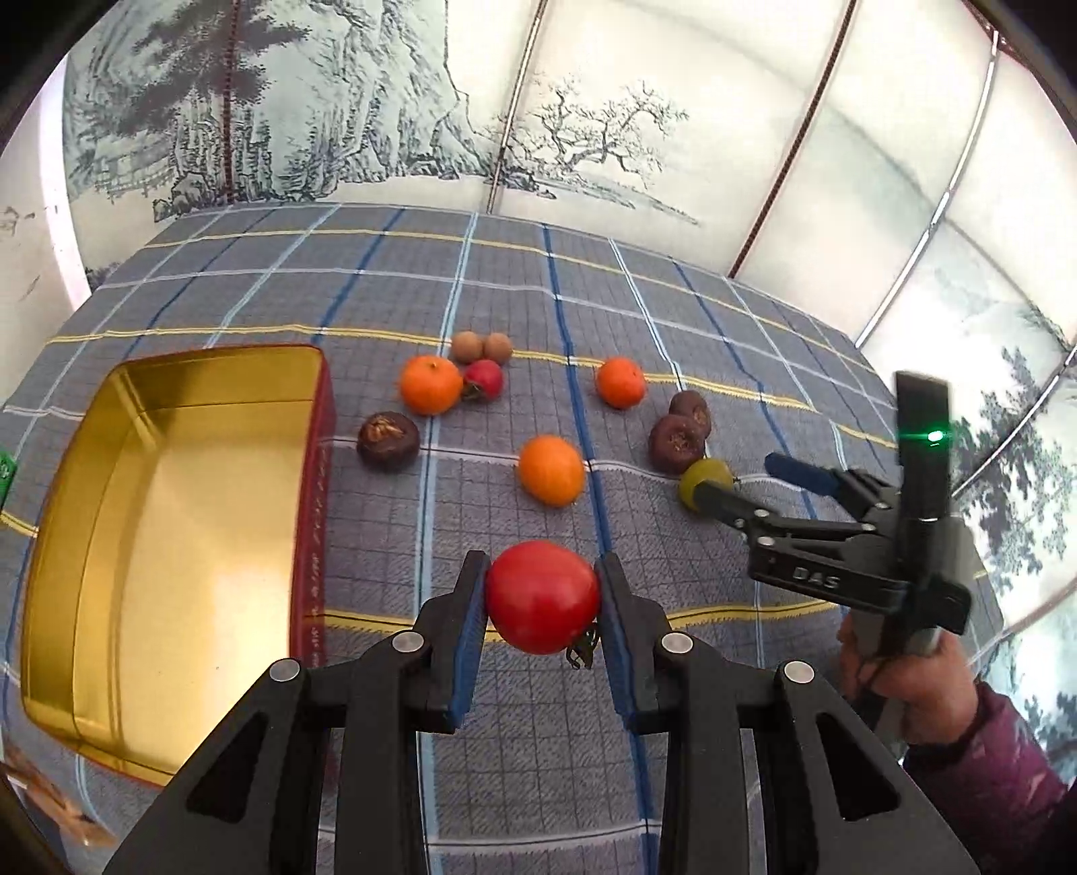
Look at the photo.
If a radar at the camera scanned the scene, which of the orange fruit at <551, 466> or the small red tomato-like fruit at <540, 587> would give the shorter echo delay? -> the small red tomato-like fruit
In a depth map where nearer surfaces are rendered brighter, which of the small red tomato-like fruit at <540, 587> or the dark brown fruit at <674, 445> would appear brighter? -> the small red tomato-like fruit
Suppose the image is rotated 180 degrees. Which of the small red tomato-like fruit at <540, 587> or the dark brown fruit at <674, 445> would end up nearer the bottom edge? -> the dark brown fruit
